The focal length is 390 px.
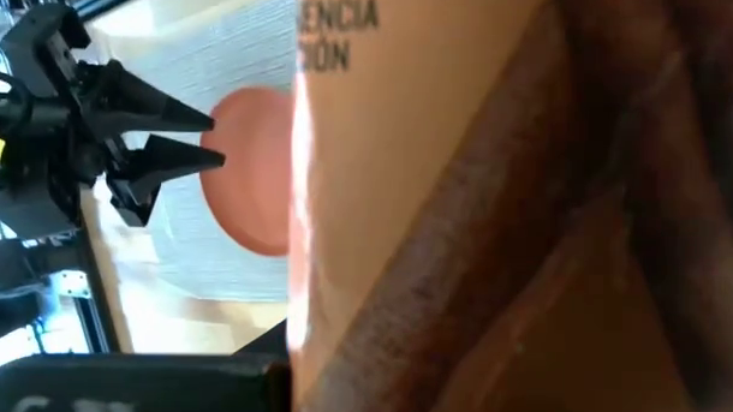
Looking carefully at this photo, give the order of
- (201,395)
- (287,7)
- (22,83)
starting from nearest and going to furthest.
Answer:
(201,395) → (22,83) → (287,7)

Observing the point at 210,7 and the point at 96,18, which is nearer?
the point at 210,7

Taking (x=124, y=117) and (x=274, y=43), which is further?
(x=274, y=43)

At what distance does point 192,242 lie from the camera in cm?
58.1

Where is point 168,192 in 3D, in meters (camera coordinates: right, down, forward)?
(-0.294, -0.020, 0.584)

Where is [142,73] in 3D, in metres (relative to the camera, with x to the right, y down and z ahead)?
(-0.320, -0.189, 0.560)

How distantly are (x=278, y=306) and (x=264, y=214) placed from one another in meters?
0.134

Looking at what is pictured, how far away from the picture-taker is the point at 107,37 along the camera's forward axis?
578mm

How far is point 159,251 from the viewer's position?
0.626 meters

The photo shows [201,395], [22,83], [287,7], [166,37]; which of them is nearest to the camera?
[201,395]

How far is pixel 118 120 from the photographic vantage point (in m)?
0.281

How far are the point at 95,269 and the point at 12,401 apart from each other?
83.6 centimetres

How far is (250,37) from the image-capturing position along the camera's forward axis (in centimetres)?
46.1

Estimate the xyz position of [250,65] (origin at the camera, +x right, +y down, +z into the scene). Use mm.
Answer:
(-138, -168, 468)

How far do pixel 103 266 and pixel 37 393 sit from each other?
814mm

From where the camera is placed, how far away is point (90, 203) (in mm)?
691

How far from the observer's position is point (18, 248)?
2.084ft

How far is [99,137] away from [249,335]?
1.231 ft

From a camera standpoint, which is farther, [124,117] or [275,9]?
[275,9]

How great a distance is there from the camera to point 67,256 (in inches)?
28.12

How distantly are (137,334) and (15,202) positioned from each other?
551 mm

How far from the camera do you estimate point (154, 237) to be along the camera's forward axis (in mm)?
624

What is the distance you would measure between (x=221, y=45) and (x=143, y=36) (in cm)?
14.8
